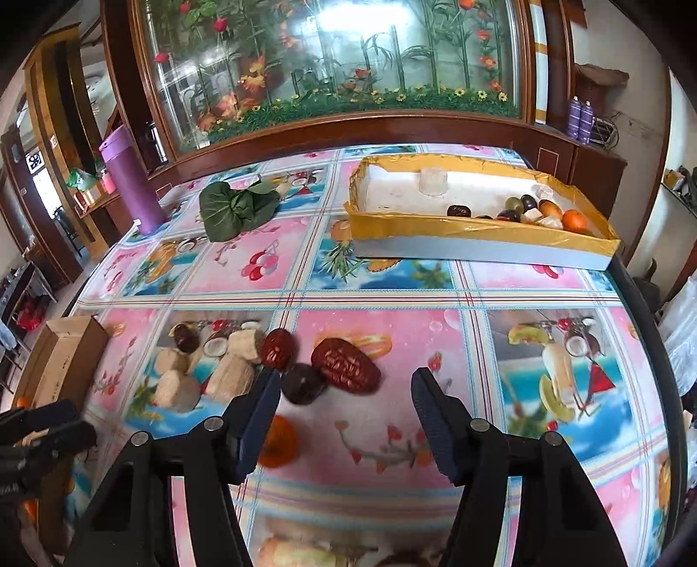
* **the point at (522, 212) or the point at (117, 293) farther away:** The point at (117, 293)
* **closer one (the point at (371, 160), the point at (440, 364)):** The point at (440, 364)
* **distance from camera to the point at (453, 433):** 3 inches
